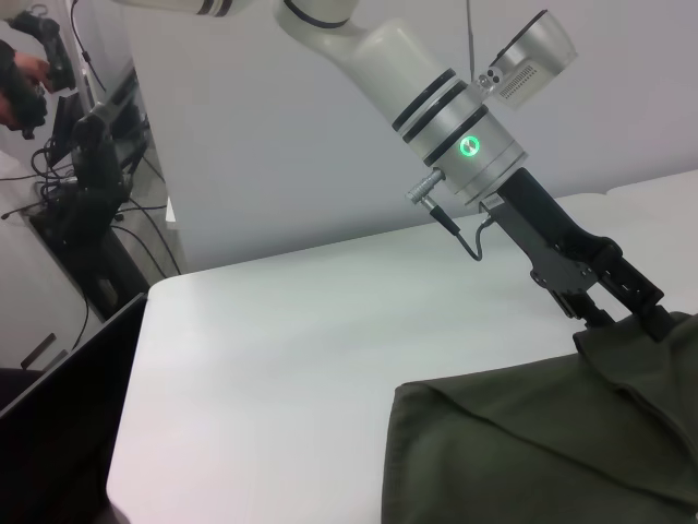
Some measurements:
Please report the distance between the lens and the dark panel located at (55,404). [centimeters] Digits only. 65.9
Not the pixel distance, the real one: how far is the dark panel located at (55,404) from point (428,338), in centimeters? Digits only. 37.4
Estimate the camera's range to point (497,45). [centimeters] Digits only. 81.0
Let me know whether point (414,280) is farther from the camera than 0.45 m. Yep.
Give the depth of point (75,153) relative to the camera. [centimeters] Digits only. 158.2
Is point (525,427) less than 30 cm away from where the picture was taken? Nope.
